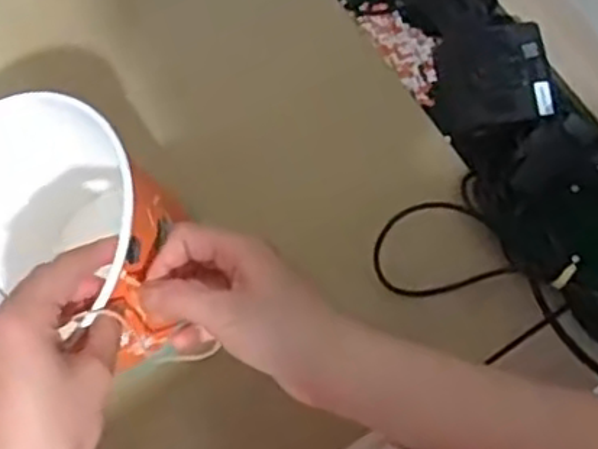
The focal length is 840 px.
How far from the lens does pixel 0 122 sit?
0.498 m

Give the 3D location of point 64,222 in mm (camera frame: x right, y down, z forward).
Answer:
(-175, -3, 611)

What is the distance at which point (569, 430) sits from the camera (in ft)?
1.277

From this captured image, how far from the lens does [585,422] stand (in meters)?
0.393

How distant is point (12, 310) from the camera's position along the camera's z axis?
1.261 ft

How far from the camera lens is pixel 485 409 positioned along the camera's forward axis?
15.66 inches

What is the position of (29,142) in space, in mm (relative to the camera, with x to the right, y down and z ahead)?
(-172, -53, 515)

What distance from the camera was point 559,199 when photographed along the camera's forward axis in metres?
0.632

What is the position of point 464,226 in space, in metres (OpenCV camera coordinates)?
(0.116, -0.002, 0.624)

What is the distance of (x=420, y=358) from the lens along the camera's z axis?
0.412 metres

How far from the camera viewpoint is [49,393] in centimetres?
37.4

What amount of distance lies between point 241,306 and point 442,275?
246mm

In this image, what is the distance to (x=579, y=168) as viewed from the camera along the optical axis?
634 mm

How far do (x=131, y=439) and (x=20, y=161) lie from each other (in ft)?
1.214

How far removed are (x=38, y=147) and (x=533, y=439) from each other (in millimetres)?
328
